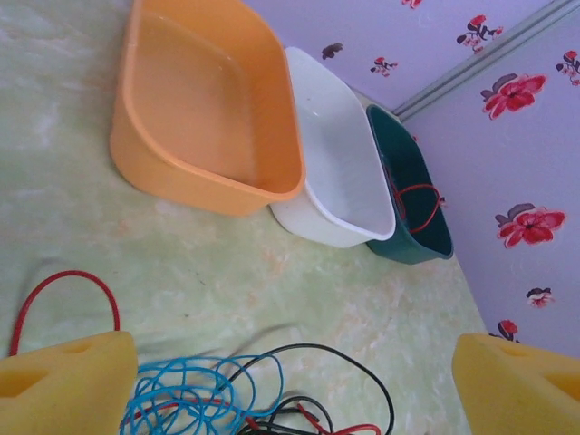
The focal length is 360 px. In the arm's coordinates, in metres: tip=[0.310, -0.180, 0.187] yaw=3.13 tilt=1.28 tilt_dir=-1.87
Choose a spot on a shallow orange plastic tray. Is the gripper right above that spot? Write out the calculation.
Shallow orange plastic tray: at (204, 136)
Going straight down, the gripper lands at: (82, 405)
Error right in the image ~ 0.025 m
Error up in the image ~ 0.238 m
Image right, in the arm's axes = (cos(yaw), sin(yaw)) = (cos(3.13), sin(3.13)) = (-1.000, 0.012)
Image up, in the arm's axes = (-sin(yaw), cos(yaw)) = (-0.012, -1.000)
Move = error right * image right + error up * image up = 0.025 * (-1.000, 0.012) + 0.238 * (-0.012, -1.000) = (-0.028, -0.238) m
Target = tip + move = (0.310, -0.180) + (-0.028, -0.238) = (0.282, -0.418) m
Length of the move = sqrt((-0.028)**2 + (-0.238)**2) = 0.240 m
Lined up (within 0.02 m)? 0.240 >= 0.02, so no
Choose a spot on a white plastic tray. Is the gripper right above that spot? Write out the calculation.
White plastic tray: at (343, 207)
Going straight down, the gripper lands at: (82, 405)
Error right in the image ~ 0.233 m
Error up in the image ~ 0.264 m
Image right, in the arm's axes = (cos(yaw), sin(yaw)) = (cos(3.13), sin(3.13)) = (-1.000, 0.012)
Image up, in the arm's axes = (-sin(yaw), cos(yaw)) = (-0.012, -1.000)
Move = error right * image right + error up * image up = 0.233 * (-1.000, 0.012) + 0.264 * (-0.012, -1.000) = (-0.236, -0.261) m
Target = tip + move = (0.310, -0.180) + (-0.236, -0.261) = (0.074, -0.441) m
Length of the move = sqrt((-0.236)**2 + (-0.261)**2) = 0.352 m
Lined up (within 0.02 m)? 0.352 >= 0.02, so no
